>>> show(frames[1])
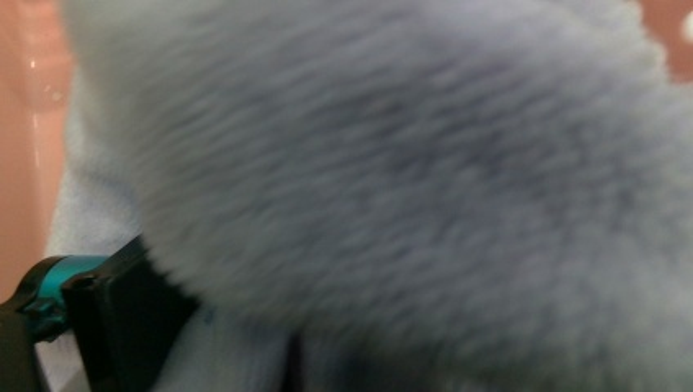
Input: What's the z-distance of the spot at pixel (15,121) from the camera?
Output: 14.4 cm
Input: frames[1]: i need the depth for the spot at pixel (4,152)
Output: 13.9 cm
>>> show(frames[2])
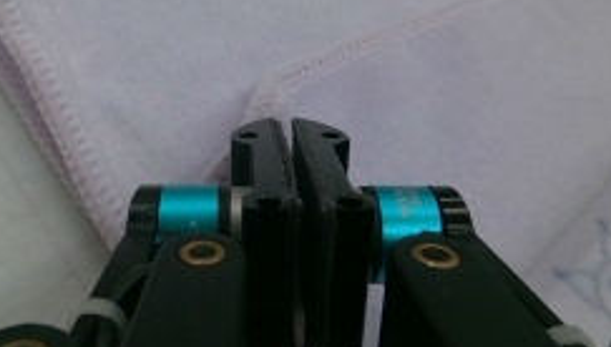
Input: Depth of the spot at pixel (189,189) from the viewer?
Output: 8.3 cm
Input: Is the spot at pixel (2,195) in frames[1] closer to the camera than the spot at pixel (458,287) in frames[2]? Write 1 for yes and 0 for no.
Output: 0
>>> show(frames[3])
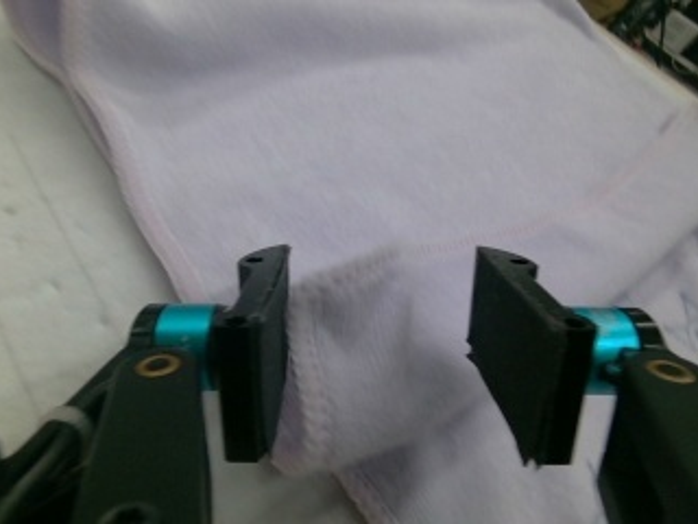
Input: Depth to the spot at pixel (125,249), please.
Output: 12.0 cm
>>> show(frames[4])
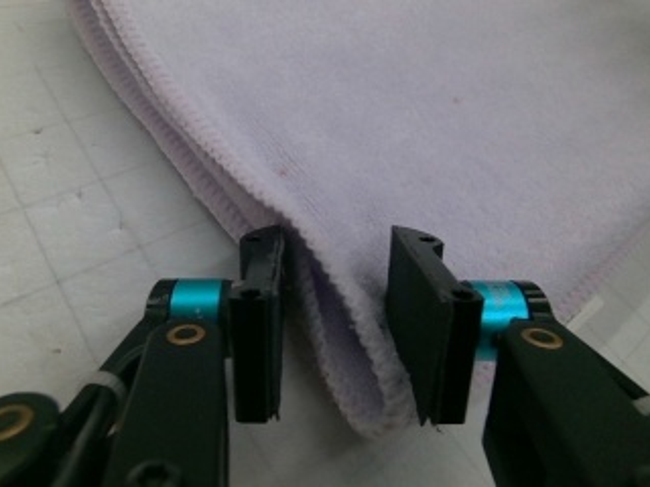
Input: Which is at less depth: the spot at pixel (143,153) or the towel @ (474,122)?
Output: The spot at pixel (143,153)
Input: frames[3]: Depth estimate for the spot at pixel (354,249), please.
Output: 14.1 cm
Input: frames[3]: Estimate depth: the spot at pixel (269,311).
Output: 7.5 cm
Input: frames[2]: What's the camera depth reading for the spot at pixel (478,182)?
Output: 15.2 cm
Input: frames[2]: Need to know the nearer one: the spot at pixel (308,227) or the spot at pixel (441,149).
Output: The spot at pixel (308,227)
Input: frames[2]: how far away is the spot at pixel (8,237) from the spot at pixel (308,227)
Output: 6.0 cm
